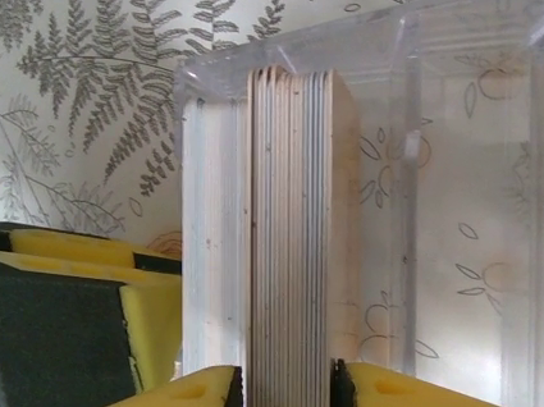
1. Would the card holder seen at (535, 210) remain out ahead of the end effector after it moves 0.06 m forward?
No
2. What is the projected distance from the fingertips to the credit cards seen at (289, 248) along the approach direction (metres)?
0.010
3. Across and up/down, how far is the card holder seen at (535, 210) from where the TCP is pointing (metres)? Positive means right and up.
[0.066, 0.013]
